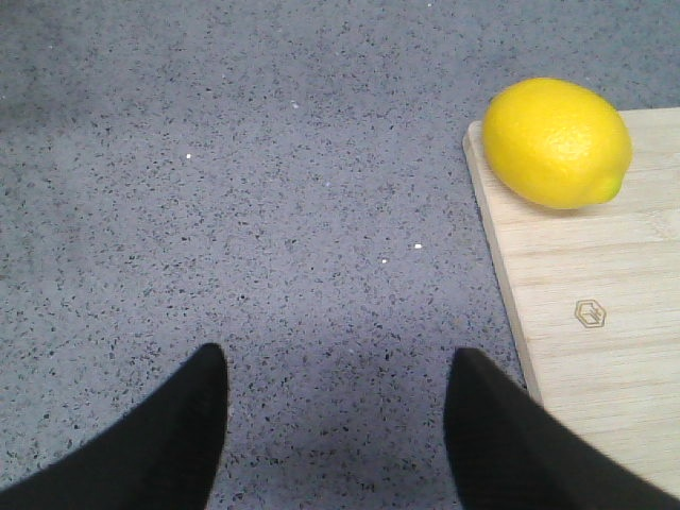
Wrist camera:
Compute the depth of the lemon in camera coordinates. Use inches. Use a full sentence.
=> The lemon lies at roughly 10.8 inches from the camera.
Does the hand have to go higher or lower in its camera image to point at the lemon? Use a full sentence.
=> In the camera picture, the jaws need to travel toward the lemon by going up.
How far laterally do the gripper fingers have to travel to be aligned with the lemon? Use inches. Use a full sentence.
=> The lateral shift required before the jaws line up with the lemon is 4.6 inches right.
